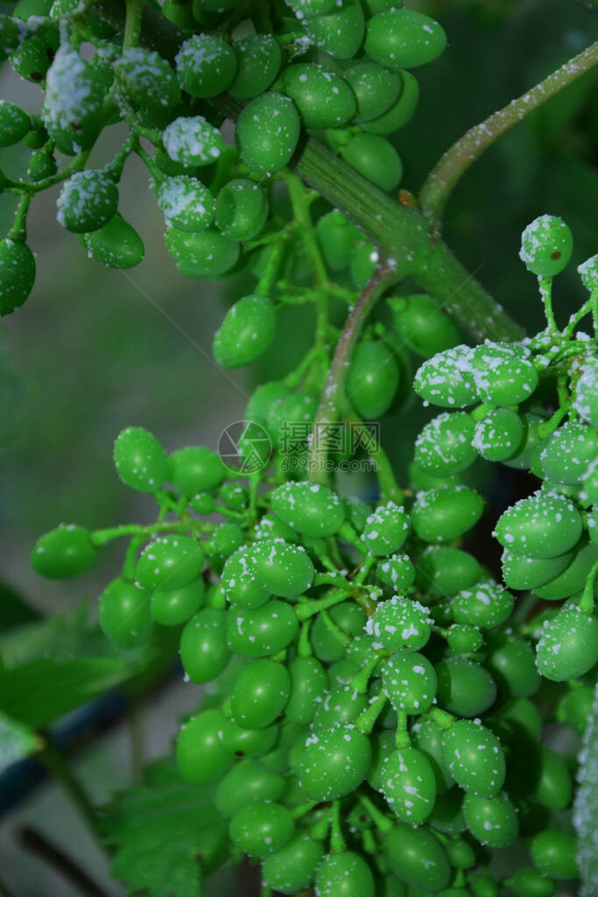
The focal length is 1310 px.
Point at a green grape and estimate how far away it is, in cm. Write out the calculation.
Pixel: (539, 526)
Edges: (494, 532), (581, 520)
Size in pixels = sqrt((581 - 494)**2 + (532 - 520)**2) = 88 px
Physical size ~ 1.3 cm
Depth = focal length * physical size / size in pixels = 1310 * 1.3 / 88 = 19.4 cm
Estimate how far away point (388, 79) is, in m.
0.21
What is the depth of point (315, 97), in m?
0.20
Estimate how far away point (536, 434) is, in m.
0.20
